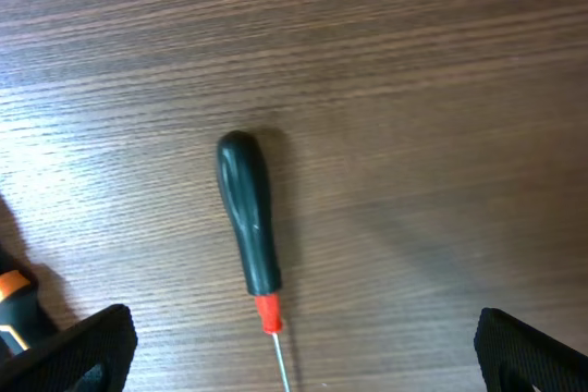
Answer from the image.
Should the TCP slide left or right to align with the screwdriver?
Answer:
Left
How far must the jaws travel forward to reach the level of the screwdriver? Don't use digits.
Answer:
Seven centimetres
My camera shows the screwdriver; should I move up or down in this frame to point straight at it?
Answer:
Up
